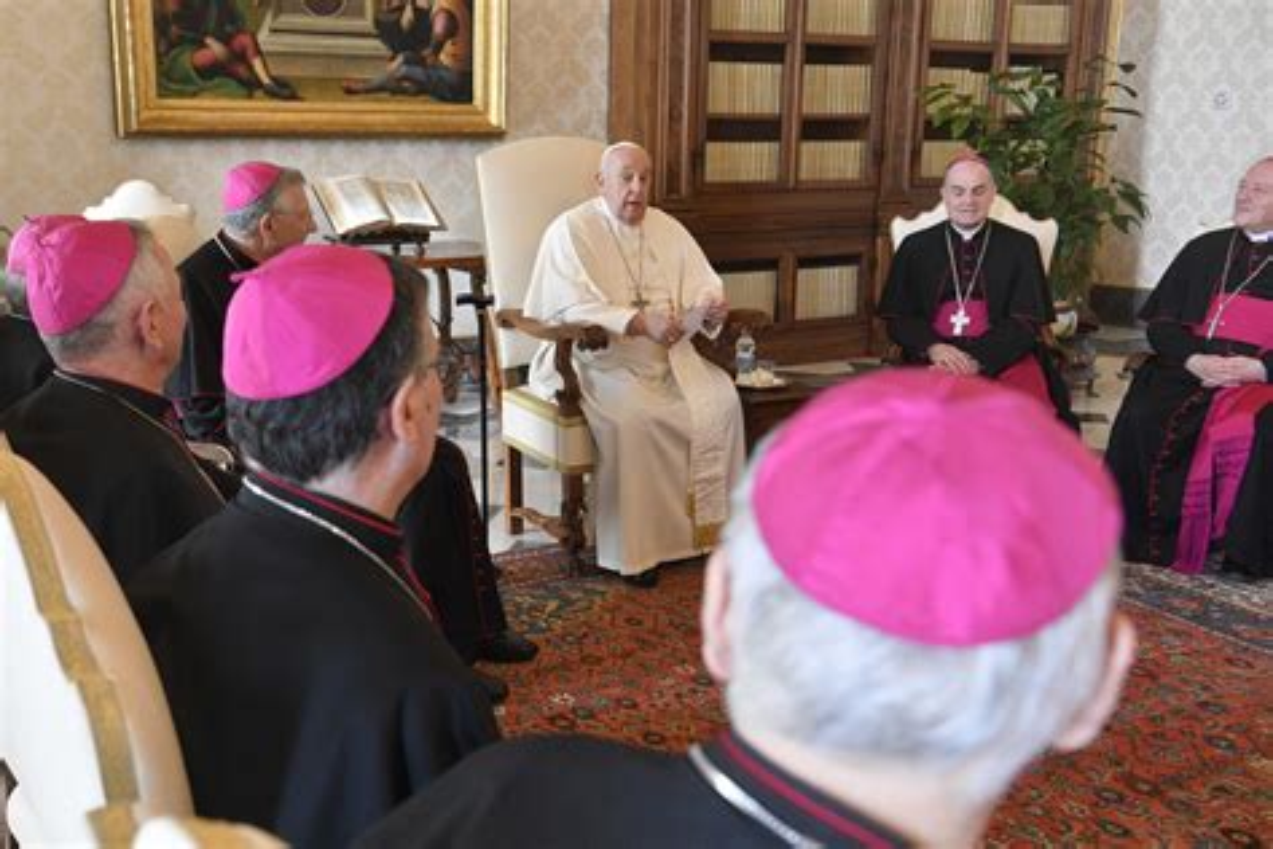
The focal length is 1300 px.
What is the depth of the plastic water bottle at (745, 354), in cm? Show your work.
Opposite edges: (747, 328), (744, 374)
Real size ≈ 16.5 cm
Size in pixels = sqrt((747 - 744)^2 + (374 - 328)^2) = 46 px
Depth = focal length * real size / size in pixels = 1300 * 16.5 / 46 = 466.3 cm
